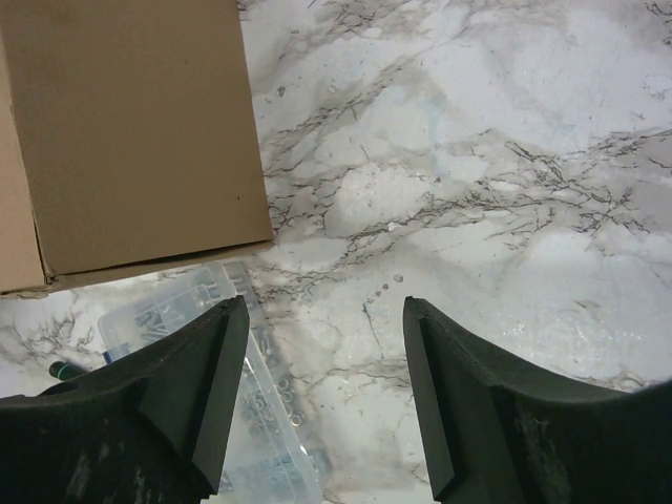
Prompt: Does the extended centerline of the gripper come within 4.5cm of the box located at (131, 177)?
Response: no

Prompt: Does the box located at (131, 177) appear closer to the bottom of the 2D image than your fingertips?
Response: no

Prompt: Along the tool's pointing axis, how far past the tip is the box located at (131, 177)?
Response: about 0.081m

